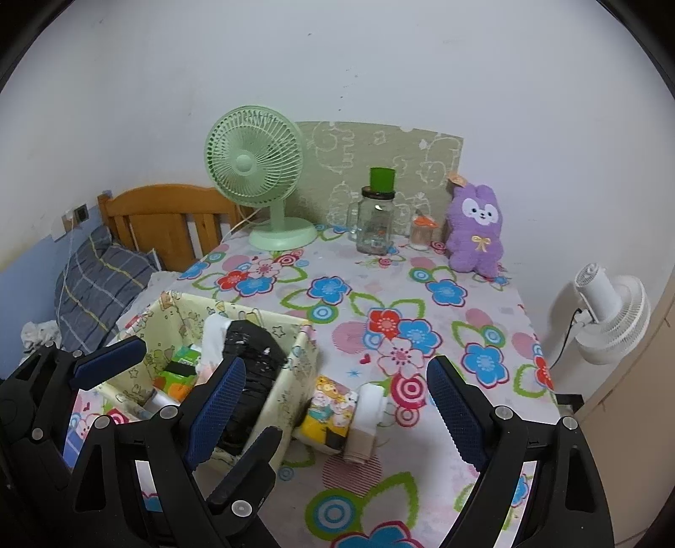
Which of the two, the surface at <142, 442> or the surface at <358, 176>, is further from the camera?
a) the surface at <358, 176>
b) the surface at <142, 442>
a

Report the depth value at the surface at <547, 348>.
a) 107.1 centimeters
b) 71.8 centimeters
b

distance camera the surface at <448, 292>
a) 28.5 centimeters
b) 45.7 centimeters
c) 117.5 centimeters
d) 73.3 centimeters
b

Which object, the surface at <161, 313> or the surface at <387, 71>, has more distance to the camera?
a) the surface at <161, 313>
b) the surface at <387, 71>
b

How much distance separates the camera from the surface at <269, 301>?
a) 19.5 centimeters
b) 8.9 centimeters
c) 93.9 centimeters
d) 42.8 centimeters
d

